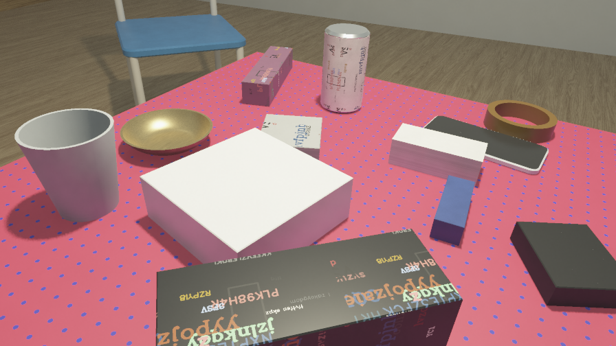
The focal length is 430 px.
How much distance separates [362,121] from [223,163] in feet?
0.901

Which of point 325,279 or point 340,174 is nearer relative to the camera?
point 325,279

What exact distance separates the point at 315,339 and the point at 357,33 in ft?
1.553

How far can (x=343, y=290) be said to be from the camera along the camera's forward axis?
244 millimetres

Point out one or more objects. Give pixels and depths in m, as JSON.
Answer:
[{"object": "bowl", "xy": [166, 131], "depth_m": 0.584}, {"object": "can", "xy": [344, 67], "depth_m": 0.617}, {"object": "box", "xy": [246, 198], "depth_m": 0.389}]

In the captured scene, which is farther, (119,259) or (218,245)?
(119,259)

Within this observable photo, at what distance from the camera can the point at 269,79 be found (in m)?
0.668

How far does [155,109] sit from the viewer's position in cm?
64.8

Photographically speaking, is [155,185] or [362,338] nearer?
[362,338]

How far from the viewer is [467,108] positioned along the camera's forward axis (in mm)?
698

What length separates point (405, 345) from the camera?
253mm

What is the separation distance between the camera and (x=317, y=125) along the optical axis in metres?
0.570

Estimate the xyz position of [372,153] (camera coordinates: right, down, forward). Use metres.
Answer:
(0.086, -0.026, 0.565)

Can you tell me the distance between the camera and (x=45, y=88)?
226.7cm

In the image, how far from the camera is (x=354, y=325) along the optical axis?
22.7 centimetres

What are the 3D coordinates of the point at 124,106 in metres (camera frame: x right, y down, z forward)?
(-0.914, -0.334, 2.125)

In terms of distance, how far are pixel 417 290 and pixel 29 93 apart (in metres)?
2.523

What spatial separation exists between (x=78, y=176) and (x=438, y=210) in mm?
347
